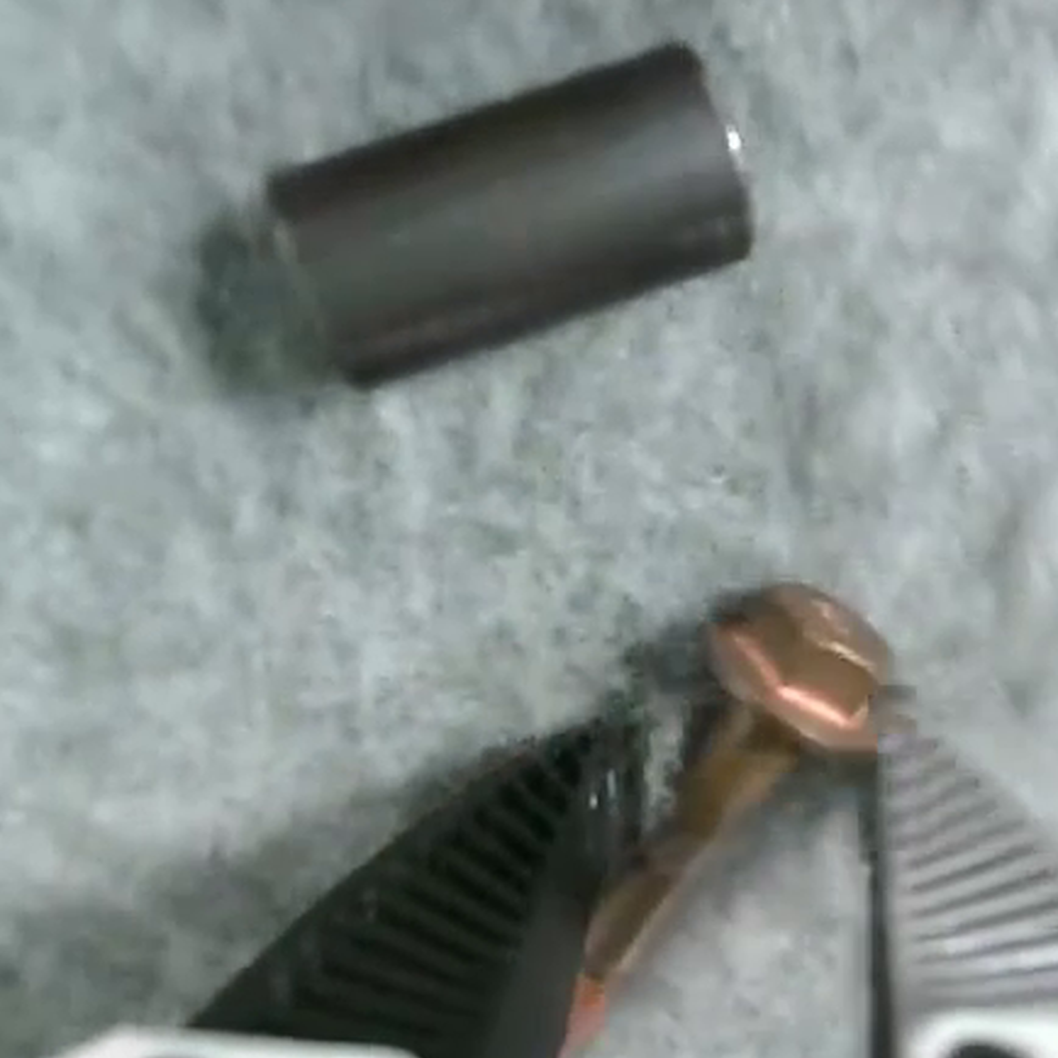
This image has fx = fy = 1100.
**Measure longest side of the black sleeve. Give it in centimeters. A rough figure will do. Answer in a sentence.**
I make the black sleeve about 4 cm.

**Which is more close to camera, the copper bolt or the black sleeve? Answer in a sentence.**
It looks like the black sleeve is nearer.

